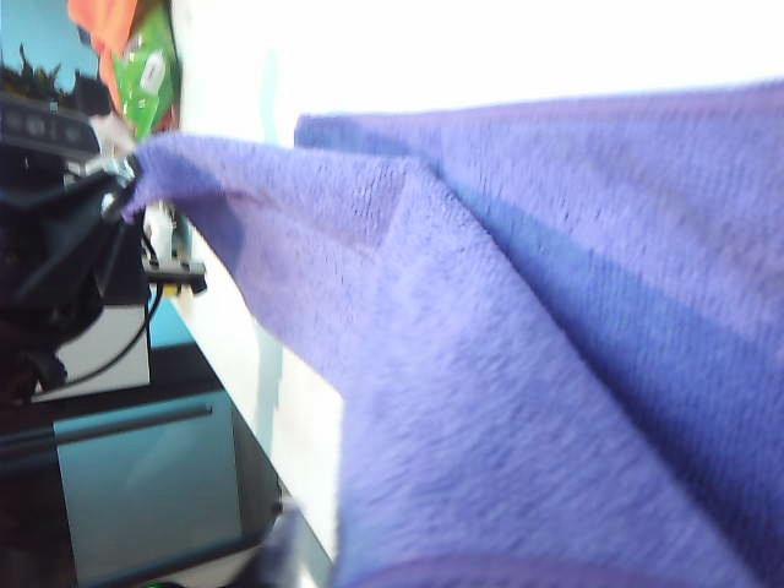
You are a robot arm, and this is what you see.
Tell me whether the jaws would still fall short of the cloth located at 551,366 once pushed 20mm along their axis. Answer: yes
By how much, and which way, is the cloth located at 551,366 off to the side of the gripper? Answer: right 44mm
